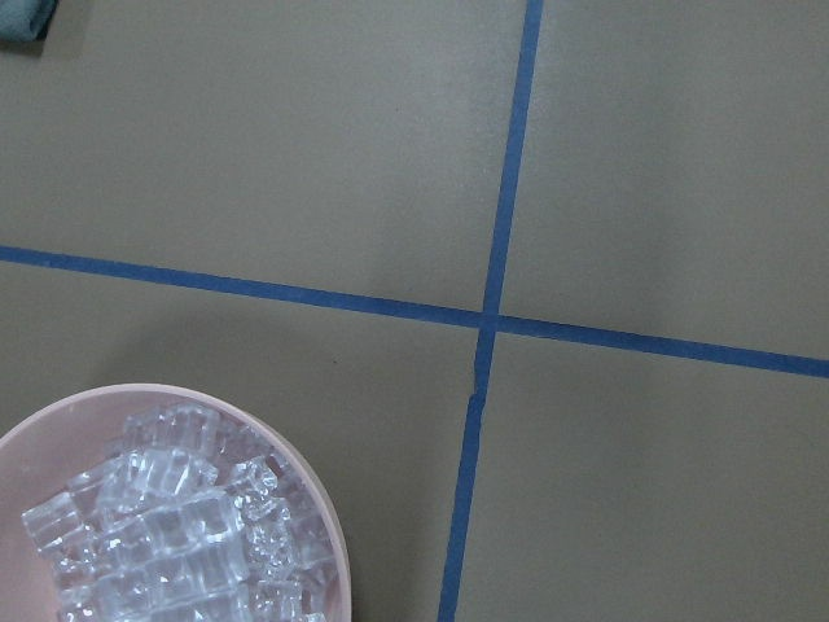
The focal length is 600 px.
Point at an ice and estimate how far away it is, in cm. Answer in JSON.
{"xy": [56, 517], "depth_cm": 32.3}
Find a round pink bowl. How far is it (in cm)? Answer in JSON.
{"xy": [61, 439], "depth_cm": 30.7}
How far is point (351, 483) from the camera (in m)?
0.360
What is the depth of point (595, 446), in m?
0.350
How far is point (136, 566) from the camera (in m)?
0.309
